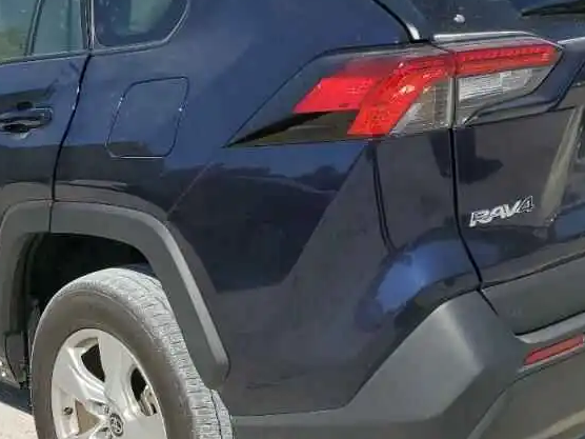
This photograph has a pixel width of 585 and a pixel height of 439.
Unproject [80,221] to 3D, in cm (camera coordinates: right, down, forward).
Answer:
(-58, 1, 301)

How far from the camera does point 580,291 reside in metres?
2.65

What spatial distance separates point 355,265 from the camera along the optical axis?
8.05 feet

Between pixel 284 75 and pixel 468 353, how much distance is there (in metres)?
0.76

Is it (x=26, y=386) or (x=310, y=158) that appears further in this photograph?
(x=26, y=386)

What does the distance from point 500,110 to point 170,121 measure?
0.82 m

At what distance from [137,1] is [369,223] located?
1025mm

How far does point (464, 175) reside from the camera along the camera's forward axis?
2450mm

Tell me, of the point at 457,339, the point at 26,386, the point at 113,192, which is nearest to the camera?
the point at 457,339

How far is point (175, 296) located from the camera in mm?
2744

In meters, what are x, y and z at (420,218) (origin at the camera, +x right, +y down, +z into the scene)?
(0.28, 0.00, 2.43)

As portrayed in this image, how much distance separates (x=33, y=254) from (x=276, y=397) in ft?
3.47

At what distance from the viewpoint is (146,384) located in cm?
301

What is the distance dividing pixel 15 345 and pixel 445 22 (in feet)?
5.82

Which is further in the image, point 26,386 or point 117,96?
point 26,386

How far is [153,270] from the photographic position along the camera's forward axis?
9.43ft

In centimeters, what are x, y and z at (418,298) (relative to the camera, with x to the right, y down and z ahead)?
(28, 17, 242)

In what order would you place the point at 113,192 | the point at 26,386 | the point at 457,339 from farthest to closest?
the point at 26,386
the point at 113,192
the point at 457,339

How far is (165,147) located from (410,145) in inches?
26.0

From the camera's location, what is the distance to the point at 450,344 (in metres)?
2.42

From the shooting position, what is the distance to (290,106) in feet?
8.18

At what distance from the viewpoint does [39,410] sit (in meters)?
3.34
